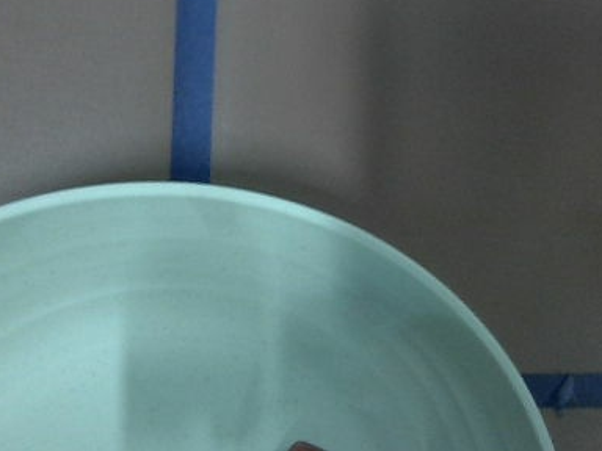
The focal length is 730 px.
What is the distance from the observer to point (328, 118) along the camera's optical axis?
189mm

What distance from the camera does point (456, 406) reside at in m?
0.182

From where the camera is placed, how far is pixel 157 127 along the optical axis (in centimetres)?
18.4

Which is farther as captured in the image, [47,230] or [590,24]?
[590,24]

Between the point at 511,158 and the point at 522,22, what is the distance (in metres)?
0.037

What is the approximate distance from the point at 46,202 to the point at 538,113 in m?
0.127

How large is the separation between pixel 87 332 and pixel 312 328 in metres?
0.055

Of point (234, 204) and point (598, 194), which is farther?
point (598, 194)

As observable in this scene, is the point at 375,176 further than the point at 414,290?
Yes

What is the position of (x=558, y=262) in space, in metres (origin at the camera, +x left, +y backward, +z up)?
(-0.072, -0.199, -0.010)

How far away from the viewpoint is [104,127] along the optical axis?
0.182m

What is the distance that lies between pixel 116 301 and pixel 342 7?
9.3 cm

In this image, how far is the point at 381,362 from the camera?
0.185 metres

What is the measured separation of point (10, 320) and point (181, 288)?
0.039 m

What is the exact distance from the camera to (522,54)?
194mm

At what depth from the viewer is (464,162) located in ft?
0.636

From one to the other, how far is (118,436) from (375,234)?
0.270 ft

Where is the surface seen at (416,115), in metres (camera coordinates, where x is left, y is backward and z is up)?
(-0.031, -0.191, 0.029)

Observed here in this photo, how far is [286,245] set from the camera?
0.169 metres

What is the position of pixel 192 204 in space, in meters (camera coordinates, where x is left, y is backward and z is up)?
(0.024, -0.159, 0.005)

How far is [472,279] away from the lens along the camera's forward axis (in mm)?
196
